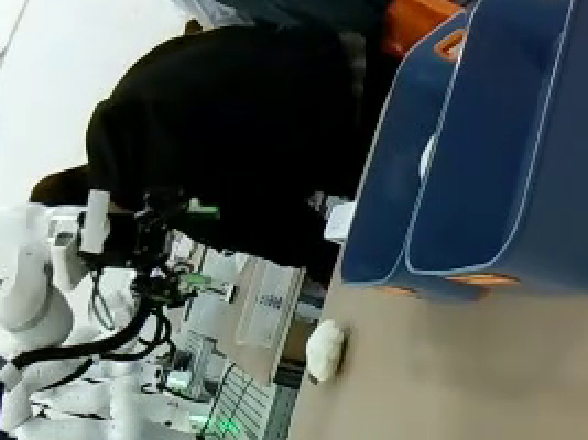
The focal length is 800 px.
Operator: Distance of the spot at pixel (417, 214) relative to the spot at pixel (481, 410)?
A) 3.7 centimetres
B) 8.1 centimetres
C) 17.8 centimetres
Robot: C
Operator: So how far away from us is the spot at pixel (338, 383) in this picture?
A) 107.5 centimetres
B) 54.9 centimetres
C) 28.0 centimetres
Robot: A
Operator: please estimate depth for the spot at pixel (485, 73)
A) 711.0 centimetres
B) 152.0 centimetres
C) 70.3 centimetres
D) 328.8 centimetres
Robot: C
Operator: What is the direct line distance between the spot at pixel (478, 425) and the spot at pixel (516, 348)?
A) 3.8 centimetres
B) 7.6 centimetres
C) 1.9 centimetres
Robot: B
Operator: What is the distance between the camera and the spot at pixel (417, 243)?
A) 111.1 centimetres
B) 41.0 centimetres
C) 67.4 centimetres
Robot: C
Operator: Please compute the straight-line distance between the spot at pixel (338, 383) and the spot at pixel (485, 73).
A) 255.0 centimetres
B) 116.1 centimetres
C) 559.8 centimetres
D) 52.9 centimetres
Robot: D
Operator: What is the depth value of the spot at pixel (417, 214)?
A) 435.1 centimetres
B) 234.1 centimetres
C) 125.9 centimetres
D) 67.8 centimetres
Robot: D
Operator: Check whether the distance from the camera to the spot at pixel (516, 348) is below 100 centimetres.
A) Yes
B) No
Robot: A
